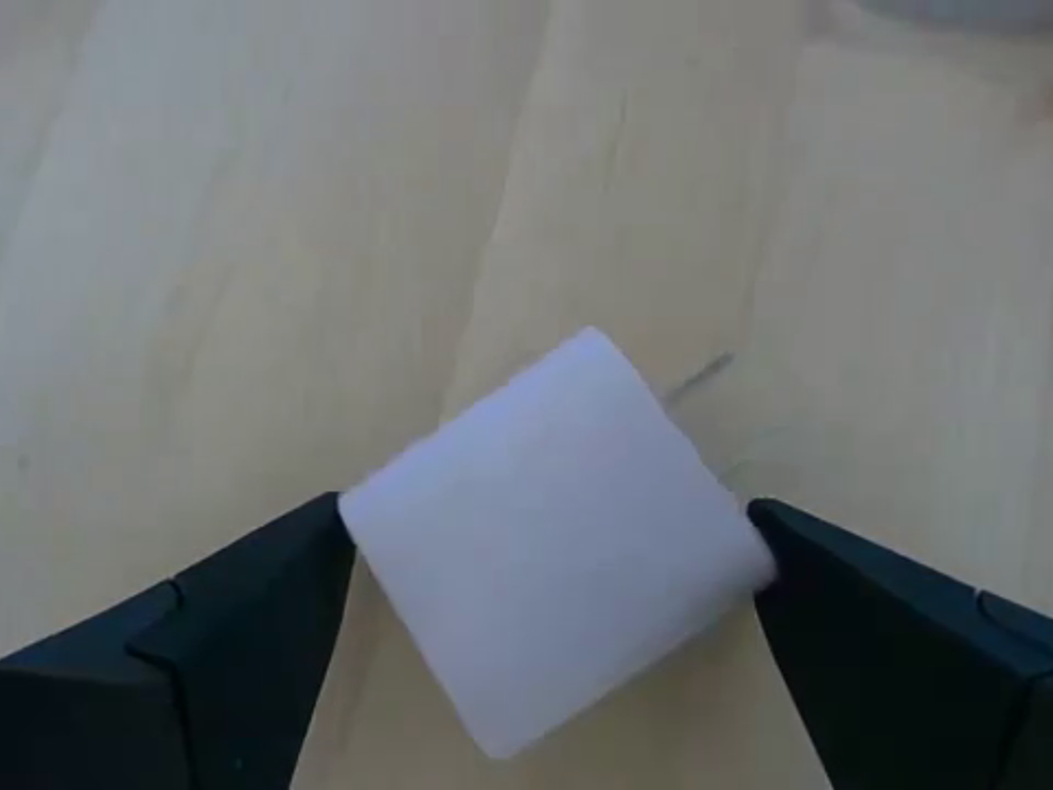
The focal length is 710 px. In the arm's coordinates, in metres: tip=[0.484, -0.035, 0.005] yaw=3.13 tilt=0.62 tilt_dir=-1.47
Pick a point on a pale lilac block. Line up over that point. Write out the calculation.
Pale lilac block: pixel (553, 538)
Where the gripper would land: (546, 526)
Offset right in the image ≈ 0.001 m
Offset up in the image ≈ -0.003 m
Image right, in the arm's axes = (cos(yaw), sin(yaw)) = (cos(3.13), sin(3.13)) = (-1.000, 0.012)
Image up, in the arm's axes = (-sin(yaw), cos(yaw)) = (-0.012, -1.000)
Move = offset right · image right + offset up · image up = 0.001 · (-1.000, 0.012) + (-0.003) · (-0.012, -1.000) = (-0.001, 0.003) m
Goal = tip + move = (0.484, -0.035) + (-0.001, 0.003) = (0.483, -0.032) m
Length of the move = √((-0.001)² + 0.003²) = 0.003 m
Lined up to begin with (within 0.02 m)? 0.003 < 0.02, so yes
